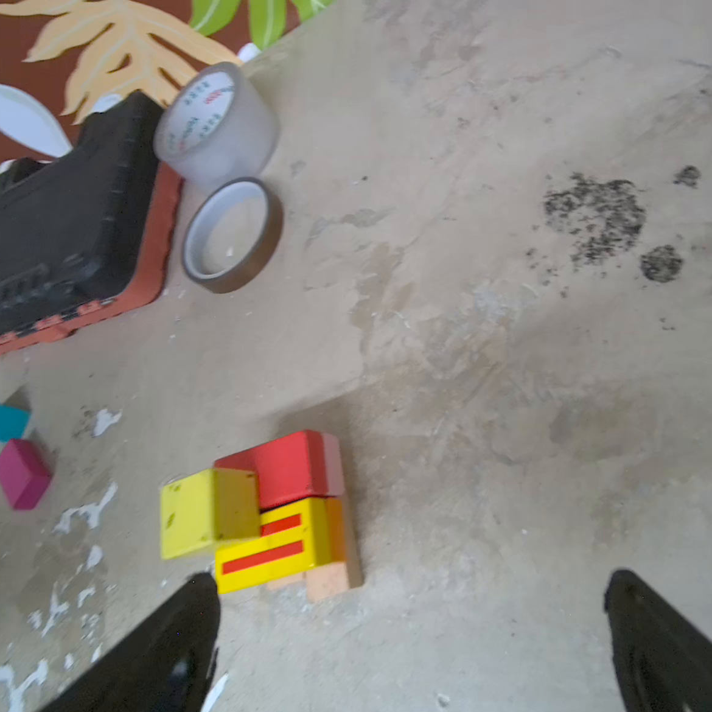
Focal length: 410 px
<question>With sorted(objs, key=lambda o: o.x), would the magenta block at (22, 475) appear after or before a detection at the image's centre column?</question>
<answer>before</answer>
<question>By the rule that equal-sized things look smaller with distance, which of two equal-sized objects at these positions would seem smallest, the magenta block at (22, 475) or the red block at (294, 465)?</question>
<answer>the magenta block</answer>
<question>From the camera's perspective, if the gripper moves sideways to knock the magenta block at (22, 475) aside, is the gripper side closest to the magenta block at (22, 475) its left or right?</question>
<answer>left</answer>
